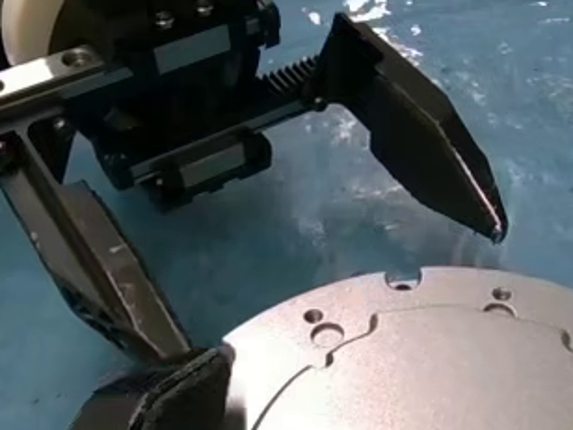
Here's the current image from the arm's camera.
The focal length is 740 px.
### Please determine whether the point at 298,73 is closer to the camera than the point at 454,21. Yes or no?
Yes

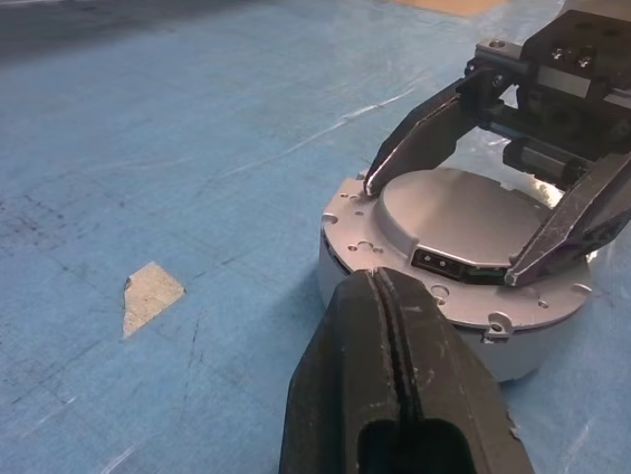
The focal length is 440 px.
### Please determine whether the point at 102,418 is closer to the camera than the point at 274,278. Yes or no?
Yes

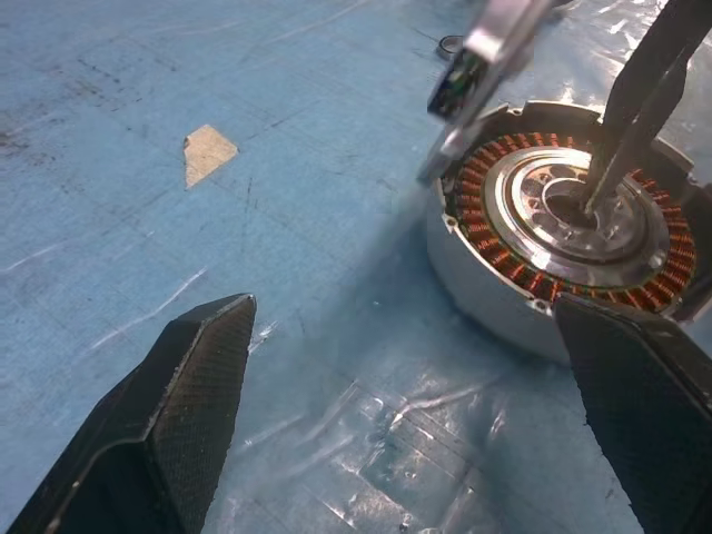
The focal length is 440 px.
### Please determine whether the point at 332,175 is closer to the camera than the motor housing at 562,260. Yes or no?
No

